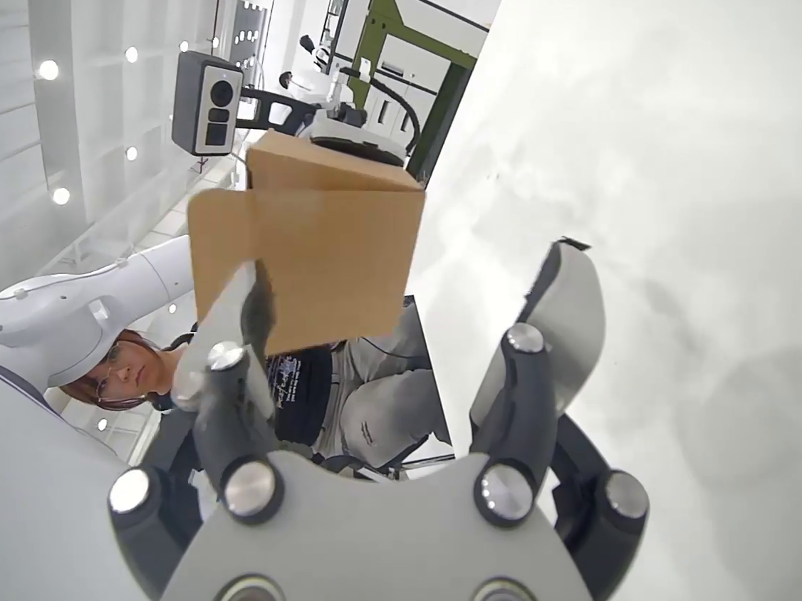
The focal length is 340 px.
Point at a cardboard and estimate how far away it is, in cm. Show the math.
Location: (333, 223)
Edge pixels: (187, 219), (406, 281)
Span in pixels = sqrt((406 - 187)^2 + (281 - 219)^2) = 228 px
Real span ≈ 10.5 cm
Depth = focal length * real span / span in pixels = 340 * 10.5 / 228 = 15.7 cm
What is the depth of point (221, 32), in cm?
554.8
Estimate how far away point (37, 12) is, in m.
3.047
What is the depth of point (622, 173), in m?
0.230
